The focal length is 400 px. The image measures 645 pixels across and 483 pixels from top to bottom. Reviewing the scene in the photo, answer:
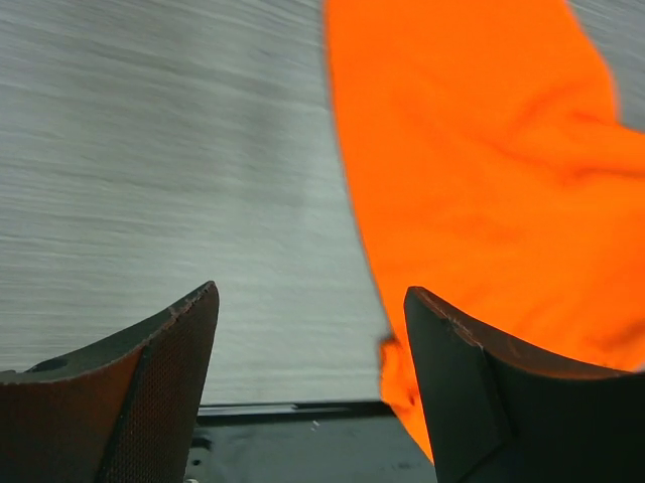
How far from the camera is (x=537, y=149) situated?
297 mm

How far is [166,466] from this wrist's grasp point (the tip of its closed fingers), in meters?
0.073

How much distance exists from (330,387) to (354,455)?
0.085m

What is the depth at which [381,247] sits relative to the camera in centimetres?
28.8

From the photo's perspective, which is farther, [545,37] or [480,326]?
[545,37]

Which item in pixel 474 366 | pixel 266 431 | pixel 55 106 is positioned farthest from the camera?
pixel 266 431

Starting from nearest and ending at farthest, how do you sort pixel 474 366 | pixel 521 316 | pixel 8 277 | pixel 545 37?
pixel 474 366 < pixel 8 277 < pixel 545 37 < pixel 521 316

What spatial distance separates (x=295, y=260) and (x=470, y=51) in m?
0.178

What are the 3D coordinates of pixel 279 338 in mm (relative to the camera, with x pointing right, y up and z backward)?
(-32, -70, -291)

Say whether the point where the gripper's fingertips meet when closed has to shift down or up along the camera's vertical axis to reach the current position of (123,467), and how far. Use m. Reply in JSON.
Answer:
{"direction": "down", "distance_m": 0.025}

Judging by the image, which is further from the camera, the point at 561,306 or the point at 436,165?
the point at 561,306

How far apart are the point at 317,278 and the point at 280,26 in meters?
0.160

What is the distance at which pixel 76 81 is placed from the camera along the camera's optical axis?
0.654ft

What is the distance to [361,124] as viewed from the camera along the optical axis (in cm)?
25.1

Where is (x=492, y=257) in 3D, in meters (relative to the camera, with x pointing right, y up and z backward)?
(0.138, -0.011, -0.323)

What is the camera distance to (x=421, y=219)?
0.290 meters

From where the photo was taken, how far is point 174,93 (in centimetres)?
21.4

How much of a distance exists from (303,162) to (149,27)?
0.357 ft

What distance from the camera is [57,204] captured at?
0.217 metres

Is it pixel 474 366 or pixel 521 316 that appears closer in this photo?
pixel 474 366

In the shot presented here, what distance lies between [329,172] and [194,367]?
167mm

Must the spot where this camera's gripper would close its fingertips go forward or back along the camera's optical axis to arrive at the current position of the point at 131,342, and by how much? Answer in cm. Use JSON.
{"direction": "back", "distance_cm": 6.0}

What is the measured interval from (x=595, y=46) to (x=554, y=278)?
18.7 cm

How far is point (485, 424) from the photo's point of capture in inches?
3.22

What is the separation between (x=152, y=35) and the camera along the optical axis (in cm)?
20.2

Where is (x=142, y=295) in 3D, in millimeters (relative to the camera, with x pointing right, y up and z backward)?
(-114, -33, -249)

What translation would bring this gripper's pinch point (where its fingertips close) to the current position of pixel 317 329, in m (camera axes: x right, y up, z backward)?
(-0.001, -0.046, -0.149)
